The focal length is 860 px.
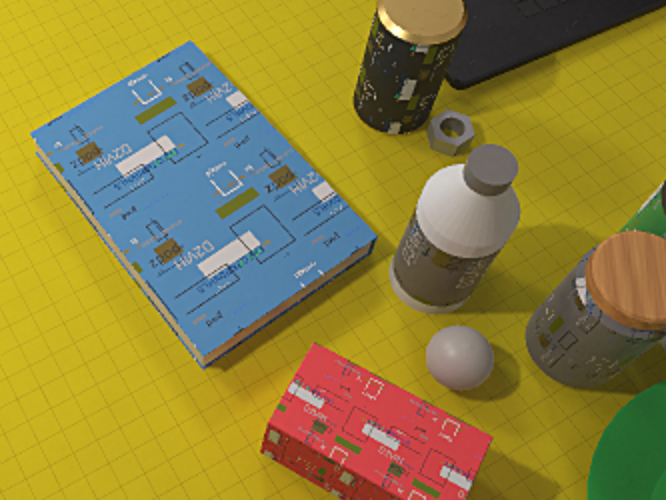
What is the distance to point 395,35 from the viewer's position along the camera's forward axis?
65.0cm

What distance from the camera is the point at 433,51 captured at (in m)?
0.66

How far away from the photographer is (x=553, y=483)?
2.080 feet

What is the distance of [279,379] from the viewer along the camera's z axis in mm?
639

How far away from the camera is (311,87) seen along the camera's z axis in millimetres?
767

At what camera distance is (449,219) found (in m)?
0.58

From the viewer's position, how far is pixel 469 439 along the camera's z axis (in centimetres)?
56.0

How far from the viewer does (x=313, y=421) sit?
550mm
